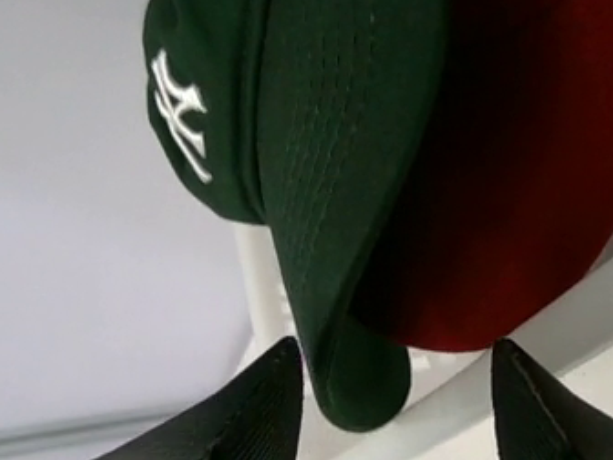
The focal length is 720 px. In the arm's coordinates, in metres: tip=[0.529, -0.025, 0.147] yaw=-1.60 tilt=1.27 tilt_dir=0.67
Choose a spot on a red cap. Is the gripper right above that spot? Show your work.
Red cap: pixel (544, 99)
Spot straight below the gripper: (578, 332)
Gap right in the image ≈ -0.004 m
Gap up in the image ≈ 0.055 m
Image right, in the arm's axes = (cos(yaw), sin(yaw)) = (cos(-1.60), sin(-1.60)) = (-0.029, -1.000)
Image up, in the arm's axes = (-sin(yaw), cos(yaw)) = (1.000, -0.029)
Move = gap right × image right + gap up × image up = -0.004 × (-0.029, -1.000) + 0.055 × (1.000, -0.029) = (0.055, 0.002) m
New position = tip + move = (0.529, -0.025) + (0.055, 0.002) = (0.584, -0.023) m
Length of the move = √(0.055² + 0.002²) = 0.055 m
Lined up (within 0.02 m)? 0.055 ≥ 0.02, so no
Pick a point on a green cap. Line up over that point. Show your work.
Green cap: pixel (309, 44)
Spot straight below the gripper: (578, 332)
Gap right in the image ≈ -0.009 m
Gap up in the image ≈ 0.063 m
Image right, in the arm's axes = (cos(yaw), sin(yaw)) = (cos(-1.60), sin(-1.60)) = (-0.029, -1.000)
Image up, in the arm's axes = (-sin(yaw), cos(yaw)) = (1.000, -0.029)
Move = gap right × image right + gap up × image up = -0.009 × (-0.029, -1.000) + 0.063 × (1.000, -0.029) = (0.063, 0.007) m
New position = tip + move = (0.529, -0.025) + (0.063, 0.007) = (0.592, -0.018) m
Length of the move = √(0.063² + 0.007²) = 0.063 m
Lined up to begin with (within 0.02 m)? 0.063 ≥ 0.02, so no
